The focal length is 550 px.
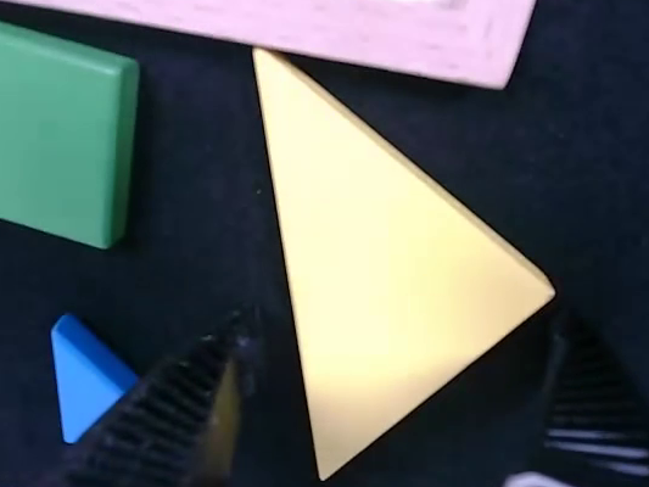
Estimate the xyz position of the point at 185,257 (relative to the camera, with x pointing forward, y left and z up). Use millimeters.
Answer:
(115, 29, -3)

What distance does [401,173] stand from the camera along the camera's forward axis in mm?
100

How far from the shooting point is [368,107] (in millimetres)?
98

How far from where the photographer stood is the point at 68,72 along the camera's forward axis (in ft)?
0.302

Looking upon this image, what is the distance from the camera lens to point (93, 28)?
0.318 ft

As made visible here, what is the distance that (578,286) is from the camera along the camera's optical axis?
0.366ft

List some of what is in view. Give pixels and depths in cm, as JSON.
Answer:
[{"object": "small blue triangle", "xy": [85, 374], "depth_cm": 12.0}, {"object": "big yellow triangle", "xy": [384, 269], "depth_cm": 10.8}]

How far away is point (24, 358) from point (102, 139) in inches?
2.59

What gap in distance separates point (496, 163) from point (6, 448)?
0.468 ft

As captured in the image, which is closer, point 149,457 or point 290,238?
point 149,457

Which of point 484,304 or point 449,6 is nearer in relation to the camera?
point 449,6

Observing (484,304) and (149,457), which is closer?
(149,457)

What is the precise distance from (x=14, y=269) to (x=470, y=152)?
9.9cm

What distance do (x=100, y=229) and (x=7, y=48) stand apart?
3.4 centimetres

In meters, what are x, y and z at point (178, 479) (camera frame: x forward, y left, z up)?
(0.082, 0.022, -0.035)

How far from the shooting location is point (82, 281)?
11.9cm

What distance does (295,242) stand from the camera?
0.107 metres

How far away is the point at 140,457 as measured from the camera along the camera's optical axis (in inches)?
3.36
